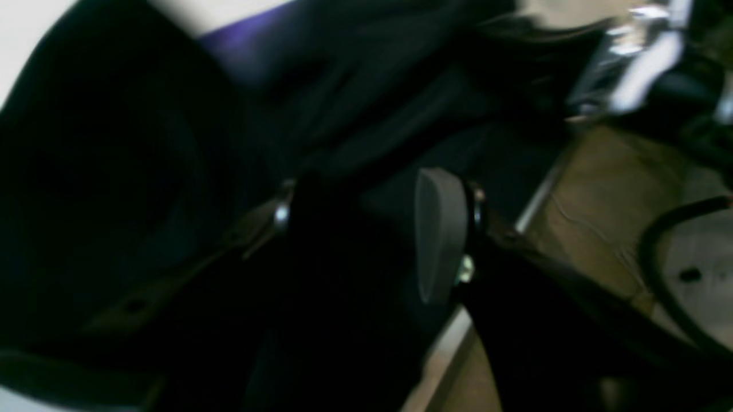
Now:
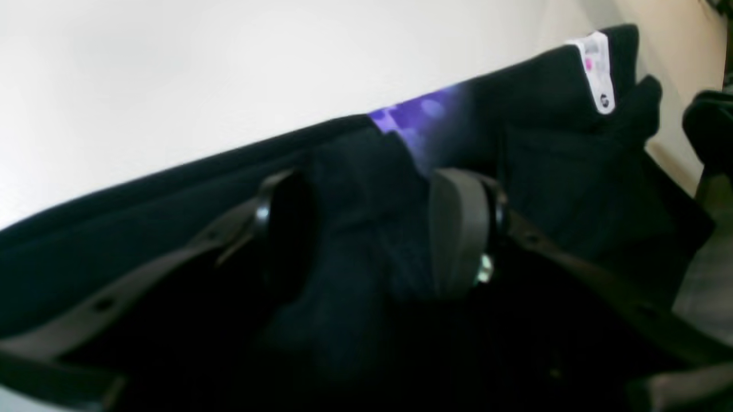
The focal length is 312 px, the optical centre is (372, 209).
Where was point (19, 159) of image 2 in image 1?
out of view
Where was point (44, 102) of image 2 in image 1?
out of view
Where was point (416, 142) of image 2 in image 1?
[239, 50]
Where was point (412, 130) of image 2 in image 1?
[236, 42]
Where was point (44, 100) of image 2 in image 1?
out of view
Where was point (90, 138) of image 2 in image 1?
out of view
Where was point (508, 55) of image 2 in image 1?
out of view
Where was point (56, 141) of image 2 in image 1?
out of view
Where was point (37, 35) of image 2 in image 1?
out of view
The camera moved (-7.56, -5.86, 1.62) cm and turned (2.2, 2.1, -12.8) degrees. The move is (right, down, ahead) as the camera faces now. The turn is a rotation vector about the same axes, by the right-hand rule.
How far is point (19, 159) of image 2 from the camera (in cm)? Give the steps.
Same point in image 1: out of view, so can't triangulate
Estimated depth ≈ 9.1 cm
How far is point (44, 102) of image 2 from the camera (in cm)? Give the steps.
Same point in image 1: out of view, so can't triangulate
Estimated depth ≈ 9.6 cm
